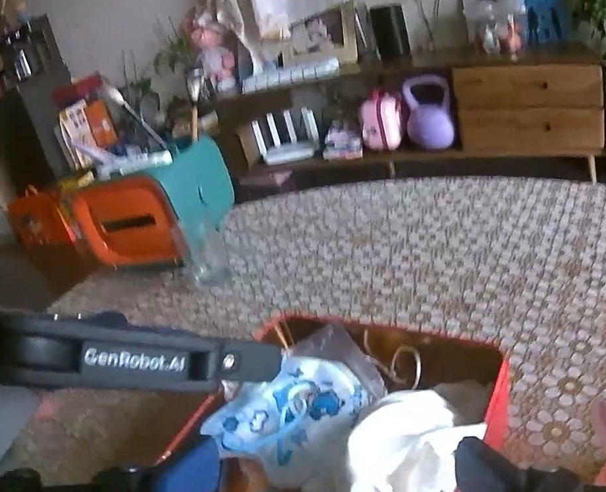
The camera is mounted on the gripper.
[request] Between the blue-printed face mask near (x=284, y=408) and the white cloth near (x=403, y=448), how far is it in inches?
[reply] 3.8
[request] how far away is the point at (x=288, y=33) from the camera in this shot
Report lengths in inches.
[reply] 72.3
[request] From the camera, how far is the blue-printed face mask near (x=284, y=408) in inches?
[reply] 11.5
